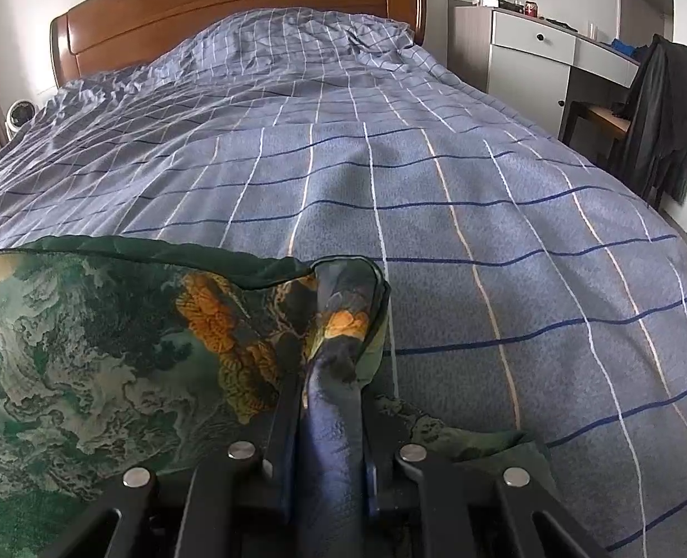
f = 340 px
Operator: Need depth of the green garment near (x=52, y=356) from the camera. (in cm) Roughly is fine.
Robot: 8 cm
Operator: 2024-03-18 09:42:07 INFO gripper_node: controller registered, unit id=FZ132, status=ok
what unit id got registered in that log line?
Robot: FZ132
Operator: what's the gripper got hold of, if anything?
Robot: a fold of green patterned fabric
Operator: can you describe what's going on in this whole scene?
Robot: it's a close view over a bed with a blue-grey checked cover and a curved wooden headboard. in front, black gripper fingers are on a green patterned piece of fabric with orange details. off to the right there's a white desk or cabinet and a chair with something dark draped over it.
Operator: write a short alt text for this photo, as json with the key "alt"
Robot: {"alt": "black gripper pinching green patterned fabric on a bed with a checked cover"}
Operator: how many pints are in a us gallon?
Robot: there are 8 us pints in a us gallon.
